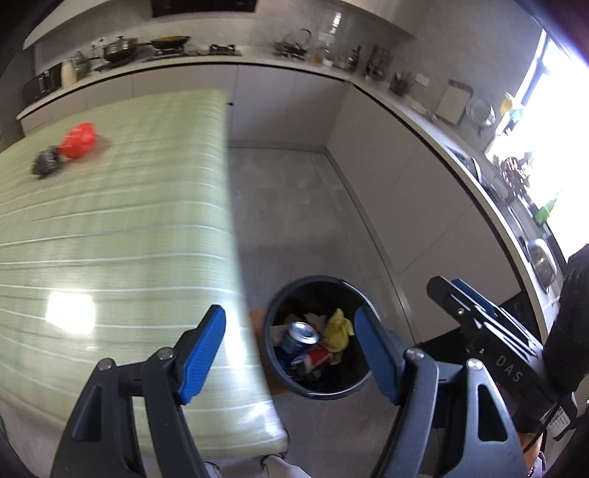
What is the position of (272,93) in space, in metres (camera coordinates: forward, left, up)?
(1.361, 0.115, 1.167)

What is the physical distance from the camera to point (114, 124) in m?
0.298

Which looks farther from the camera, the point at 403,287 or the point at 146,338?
the point at 403,287

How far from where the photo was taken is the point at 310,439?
0.743 meters

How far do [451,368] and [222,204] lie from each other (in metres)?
0.255

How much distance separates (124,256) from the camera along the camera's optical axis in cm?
17.4

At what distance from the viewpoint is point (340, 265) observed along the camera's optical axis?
1304 mm

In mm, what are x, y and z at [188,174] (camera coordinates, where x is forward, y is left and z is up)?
(250, 124, 96)

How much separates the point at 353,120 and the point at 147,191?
64.66 inches

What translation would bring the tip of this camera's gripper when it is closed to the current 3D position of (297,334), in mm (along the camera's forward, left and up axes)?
(286, -19, -127)

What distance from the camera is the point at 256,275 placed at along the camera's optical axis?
115.5 cm

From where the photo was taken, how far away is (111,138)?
27.1 cm

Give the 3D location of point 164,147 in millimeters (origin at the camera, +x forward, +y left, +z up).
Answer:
(274, 185, 156)

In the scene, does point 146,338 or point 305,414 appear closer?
point 146,338

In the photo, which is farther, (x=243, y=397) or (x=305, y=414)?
(x=305, y=414)

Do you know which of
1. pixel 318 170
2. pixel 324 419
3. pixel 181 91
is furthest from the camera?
pixel 318 170

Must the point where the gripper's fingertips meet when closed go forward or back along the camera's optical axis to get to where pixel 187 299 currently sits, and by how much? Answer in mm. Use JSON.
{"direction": "forward", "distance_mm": 39}

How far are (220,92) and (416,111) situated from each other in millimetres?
1423

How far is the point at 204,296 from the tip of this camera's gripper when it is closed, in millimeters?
82

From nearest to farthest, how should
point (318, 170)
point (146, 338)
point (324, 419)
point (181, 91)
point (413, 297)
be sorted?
1. point (146, 338)
2. point (181, 91)
3. point (324, 419)
4. point (413, 297)
5. point (318, 170)

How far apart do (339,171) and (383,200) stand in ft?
1.971

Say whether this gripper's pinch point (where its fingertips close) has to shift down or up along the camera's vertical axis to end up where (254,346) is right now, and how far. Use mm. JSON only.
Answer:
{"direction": "down", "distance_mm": 49}

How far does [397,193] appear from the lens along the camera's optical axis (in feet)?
3.836

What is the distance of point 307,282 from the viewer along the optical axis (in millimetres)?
429

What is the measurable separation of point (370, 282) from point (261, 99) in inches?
58.80

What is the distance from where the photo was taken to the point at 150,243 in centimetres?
18.8

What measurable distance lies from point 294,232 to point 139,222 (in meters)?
1.188
